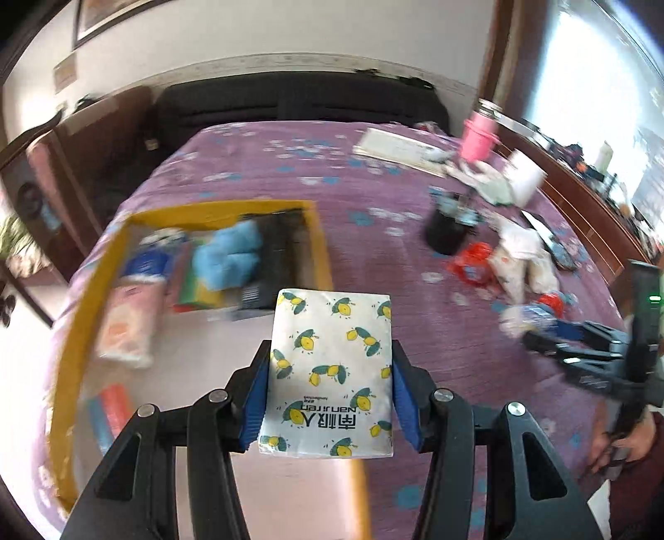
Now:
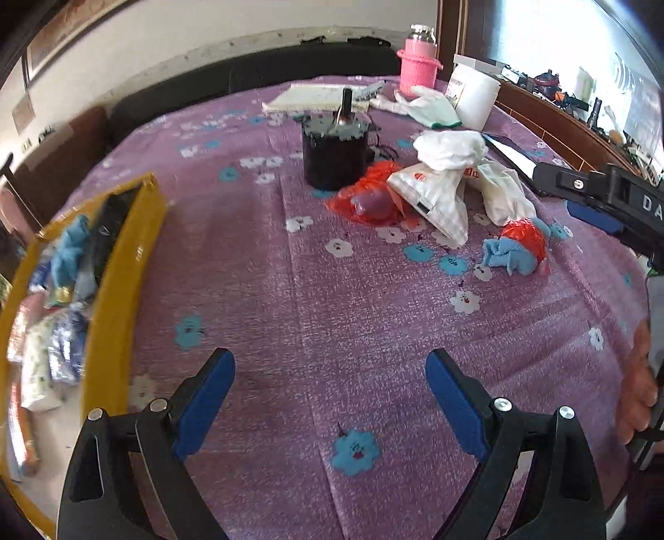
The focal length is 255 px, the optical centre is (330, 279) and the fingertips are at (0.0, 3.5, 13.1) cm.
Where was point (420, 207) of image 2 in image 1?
[501, 279]
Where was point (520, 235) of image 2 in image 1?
[551, 303]
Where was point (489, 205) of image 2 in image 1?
[532, 279]
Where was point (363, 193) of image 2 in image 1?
[474, 265]
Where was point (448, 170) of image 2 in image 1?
[520, 259]
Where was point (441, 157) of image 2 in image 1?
[519, 251]
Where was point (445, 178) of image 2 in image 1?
[518, 264]
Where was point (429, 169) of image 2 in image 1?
[509, 255]
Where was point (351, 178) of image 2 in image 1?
[456, 247]
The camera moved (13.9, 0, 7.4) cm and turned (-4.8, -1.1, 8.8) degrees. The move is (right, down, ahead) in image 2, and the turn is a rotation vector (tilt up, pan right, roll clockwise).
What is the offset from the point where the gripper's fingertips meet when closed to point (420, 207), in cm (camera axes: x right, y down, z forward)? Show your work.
Same point in image 1: (501, 279)
Lens distortion: too large to triangulate
Depth by eye: about 17.3 cm
Right of the camera: about 6.6 cm
Down from the camera: about -5.2 cm
Offset = (right, down, depth) - fingertips = (6.6, -5.2, 17.3) - (0.0, 3.5, 13.1) = (6.6, -8.7, 4.2) cm
Between the fingers? no
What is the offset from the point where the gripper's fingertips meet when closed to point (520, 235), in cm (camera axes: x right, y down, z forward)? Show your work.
Same point in image 1: (551, 303)
Lens distortion: too large to triangulate
Depth by eye: about 14.4 cm
Right of the camera: about 13.6 cm
Down from the camera: about -3.1 cm
Offset = (right, down, depth) - fingertips = (13.6, -3.1, 14.4) - (0.0, 3.5, 13.1) = (13.6, -6.6, 1.3) cm
Between the fingers? no
